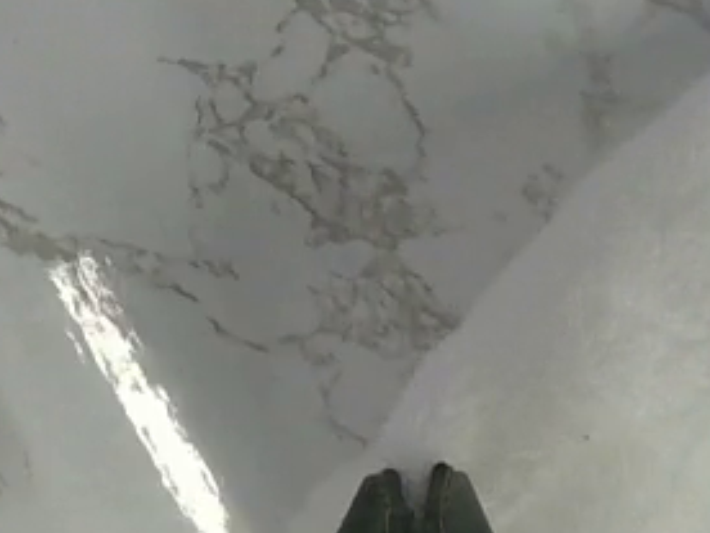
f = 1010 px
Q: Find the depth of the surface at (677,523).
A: The camera is separated from the surface at (677,523) by 11.4 inches.
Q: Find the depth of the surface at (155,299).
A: The camera is separated from the surface at (155,299) by 10.3 inches.
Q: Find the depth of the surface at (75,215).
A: The camera is separated from the surface at (75,215) by 10.1 inches.
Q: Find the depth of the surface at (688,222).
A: The camera is separated from the surface at (688,222) by 10.6 inches.
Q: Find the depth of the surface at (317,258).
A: The camera is separated from the surface at (317,258) by 10.5 inches.
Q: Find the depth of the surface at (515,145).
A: The camera is separated from the surface at (515,145) by 10.6 inches.
